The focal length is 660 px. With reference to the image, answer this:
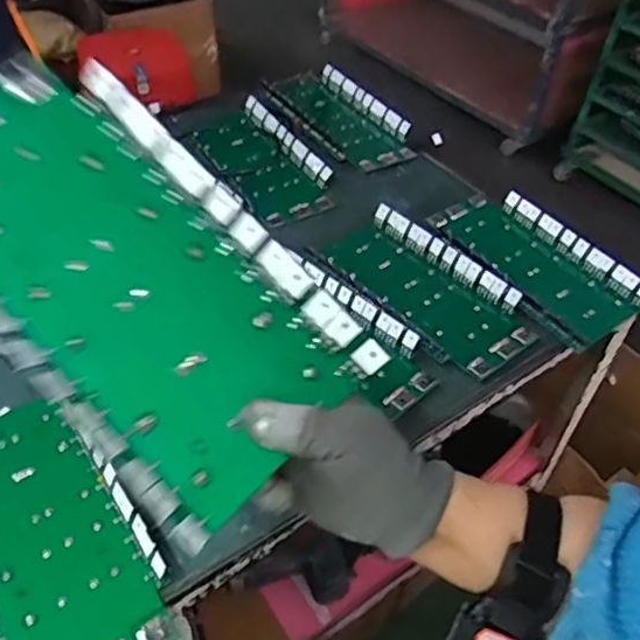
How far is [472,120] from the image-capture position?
8.480 feet

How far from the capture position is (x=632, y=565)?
35.5 centimetres

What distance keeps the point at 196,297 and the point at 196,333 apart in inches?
0.85

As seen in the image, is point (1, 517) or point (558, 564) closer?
point (558, 564)

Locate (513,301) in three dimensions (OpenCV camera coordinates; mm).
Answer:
(241, -23, 815)

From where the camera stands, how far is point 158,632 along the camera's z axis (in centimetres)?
54.1

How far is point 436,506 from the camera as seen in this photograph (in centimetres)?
38.5

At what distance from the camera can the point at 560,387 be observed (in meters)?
1.06

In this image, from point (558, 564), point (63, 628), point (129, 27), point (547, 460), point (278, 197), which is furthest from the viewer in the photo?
point (129, 27)

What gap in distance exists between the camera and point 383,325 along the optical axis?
76.1cm

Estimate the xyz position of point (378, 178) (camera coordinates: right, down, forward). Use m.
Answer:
(0.092, -0.221, 1.021)

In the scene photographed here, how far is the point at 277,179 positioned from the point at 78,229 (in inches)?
25.06

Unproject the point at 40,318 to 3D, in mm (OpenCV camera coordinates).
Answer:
(-155, -1, 369)

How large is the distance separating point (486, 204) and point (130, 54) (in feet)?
4.21

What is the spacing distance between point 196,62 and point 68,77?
0.39 meters

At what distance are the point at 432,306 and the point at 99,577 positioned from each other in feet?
1.55

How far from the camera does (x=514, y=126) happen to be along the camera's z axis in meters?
2.48

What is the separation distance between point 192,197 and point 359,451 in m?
0.18

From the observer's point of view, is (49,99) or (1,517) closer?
(49,99)

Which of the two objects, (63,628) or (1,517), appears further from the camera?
(1,517)

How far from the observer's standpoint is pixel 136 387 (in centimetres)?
37.5

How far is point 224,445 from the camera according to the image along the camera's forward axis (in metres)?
0.37

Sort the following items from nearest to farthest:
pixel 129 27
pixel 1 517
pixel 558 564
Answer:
pixel 558 564 → pixel 1 517 → pixel 129 27
